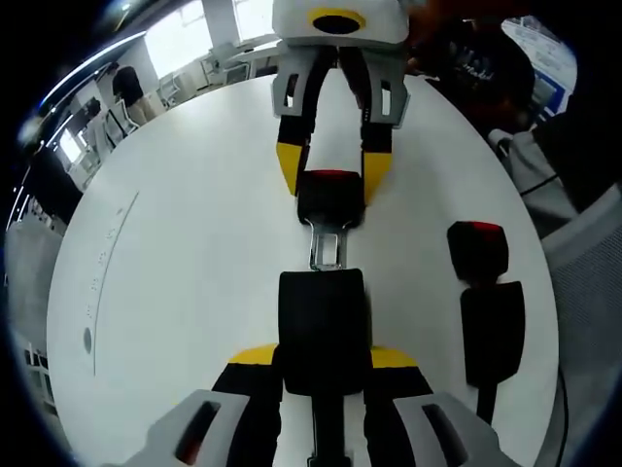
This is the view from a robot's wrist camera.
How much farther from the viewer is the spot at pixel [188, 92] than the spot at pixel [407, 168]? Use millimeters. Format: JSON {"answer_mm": 2196}
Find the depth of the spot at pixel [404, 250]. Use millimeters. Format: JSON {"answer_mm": 154}
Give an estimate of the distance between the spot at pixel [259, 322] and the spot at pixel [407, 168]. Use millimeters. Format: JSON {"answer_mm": 203}
